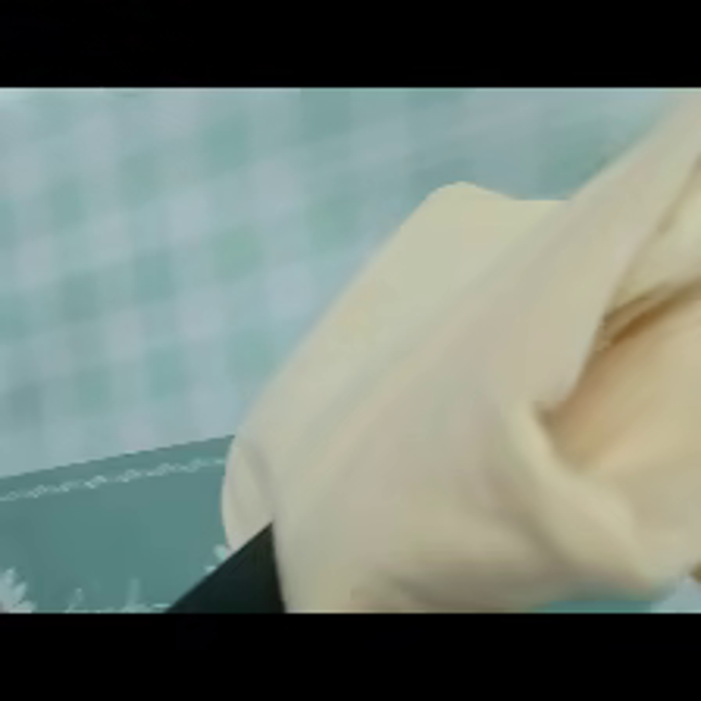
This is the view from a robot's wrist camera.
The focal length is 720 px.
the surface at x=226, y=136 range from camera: 0.536 metres.
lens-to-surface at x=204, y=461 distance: 0.578 metres.
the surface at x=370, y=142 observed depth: 0.493 metres.
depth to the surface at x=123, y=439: 0.607 metres.
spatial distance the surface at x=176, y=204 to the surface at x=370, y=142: 0.162 metres.
